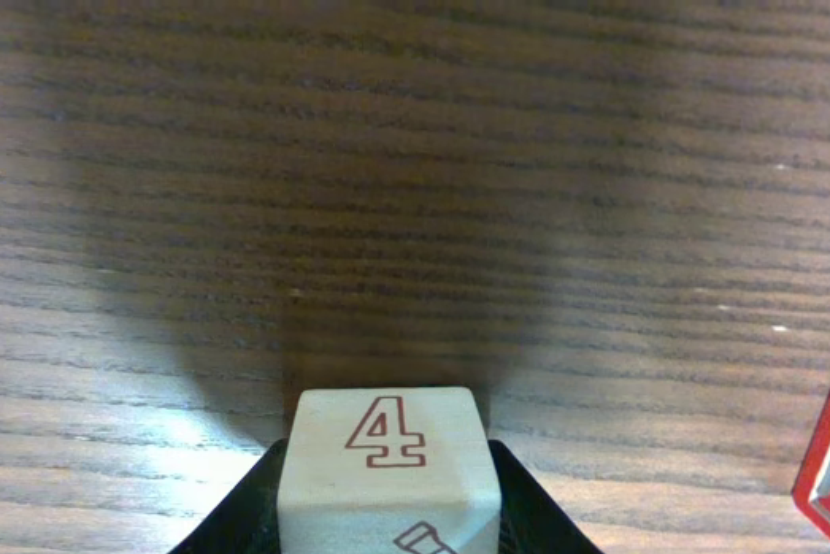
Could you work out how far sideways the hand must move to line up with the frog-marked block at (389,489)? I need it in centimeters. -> right by 0.1 centimetres
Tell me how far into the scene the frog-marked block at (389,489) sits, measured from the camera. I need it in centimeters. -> 7.1 centimetres
